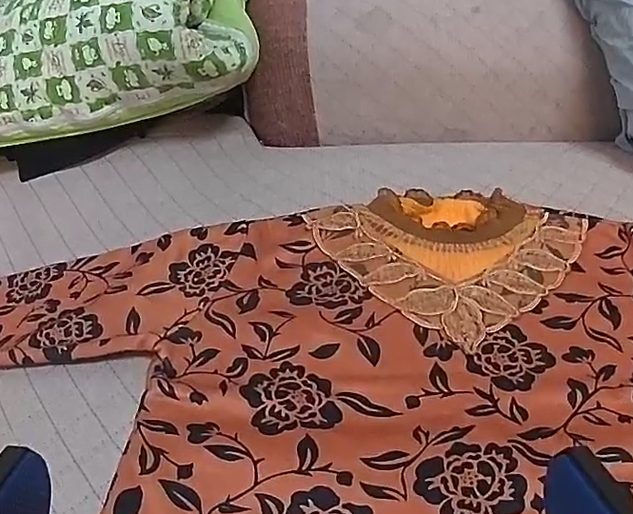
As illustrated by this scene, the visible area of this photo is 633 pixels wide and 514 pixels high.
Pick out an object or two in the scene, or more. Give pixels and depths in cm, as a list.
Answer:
- bed [10, 239]: 63.3 cm

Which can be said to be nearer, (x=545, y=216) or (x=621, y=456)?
(x=621, y=456)

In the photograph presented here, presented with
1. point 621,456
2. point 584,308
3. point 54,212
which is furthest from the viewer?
point 54,212

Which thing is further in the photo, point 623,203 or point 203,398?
point 623,203

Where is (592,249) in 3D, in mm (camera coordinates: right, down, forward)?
(273, -9, 534)

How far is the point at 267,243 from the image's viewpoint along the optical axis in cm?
56.9

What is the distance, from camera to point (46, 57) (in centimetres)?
64.3

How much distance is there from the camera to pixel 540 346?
444 mm

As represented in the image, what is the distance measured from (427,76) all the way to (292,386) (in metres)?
0.479

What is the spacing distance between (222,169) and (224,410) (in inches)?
14.97

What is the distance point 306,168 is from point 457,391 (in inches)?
15.06

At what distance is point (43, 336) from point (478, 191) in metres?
0.479

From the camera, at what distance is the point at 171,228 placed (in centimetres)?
62.6

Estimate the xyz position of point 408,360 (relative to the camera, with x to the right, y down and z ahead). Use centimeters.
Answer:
(7.2, 7.9, 44.5)

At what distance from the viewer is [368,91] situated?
0.751 meters

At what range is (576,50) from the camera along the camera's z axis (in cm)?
69.7

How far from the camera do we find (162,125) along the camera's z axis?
2.658 ft

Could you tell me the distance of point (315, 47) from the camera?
74.5cm
